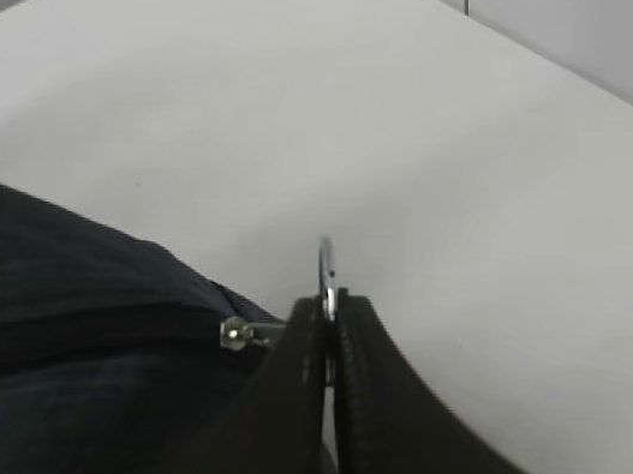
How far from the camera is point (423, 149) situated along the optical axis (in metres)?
0.389

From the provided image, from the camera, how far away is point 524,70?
41.6cm

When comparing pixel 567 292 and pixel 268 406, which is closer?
pixel 268 406

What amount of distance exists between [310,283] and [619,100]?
235mm

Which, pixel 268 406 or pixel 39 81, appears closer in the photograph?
pixel 268 406

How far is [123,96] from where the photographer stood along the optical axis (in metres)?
0.500

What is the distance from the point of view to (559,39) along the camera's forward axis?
399 mm

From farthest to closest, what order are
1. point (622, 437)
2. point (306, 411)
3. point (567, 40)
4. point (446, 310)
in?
point (567, 40) → point (446, 310) → point (622, 437) → point (306, 411)

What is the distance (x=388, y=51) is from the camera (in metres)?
0.464

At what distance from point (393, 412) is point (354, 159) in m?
0.329

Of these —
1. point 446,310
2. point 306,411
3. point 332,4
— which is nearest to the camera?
point 306,411

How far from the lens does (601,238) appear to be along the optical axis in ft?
1.036

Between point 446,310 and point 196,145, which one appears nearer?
point 446,310

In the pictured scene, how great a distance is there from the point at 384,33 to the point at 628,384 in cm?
33.1

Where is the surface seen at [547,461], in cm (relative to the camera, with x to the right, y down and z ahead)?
(9.7, 9.5, 25.1)

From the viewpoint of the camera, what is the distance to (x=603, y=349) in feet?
0.909

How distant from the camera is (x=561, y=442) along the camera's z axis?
0.836 feet

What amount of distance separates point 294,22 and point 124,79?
157 millimetres

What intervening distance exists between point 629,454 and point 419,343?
101 millimetres

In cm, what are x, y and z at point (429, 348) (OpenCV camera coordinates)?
(5.7, 5.6, 29.7)

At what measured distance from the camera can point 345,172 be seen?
390 mm

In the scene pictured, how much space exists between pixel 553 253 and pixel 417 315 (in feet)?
0.267

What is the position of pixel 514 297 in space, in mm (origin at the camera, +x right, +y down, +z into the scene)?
(103, 31, 305)
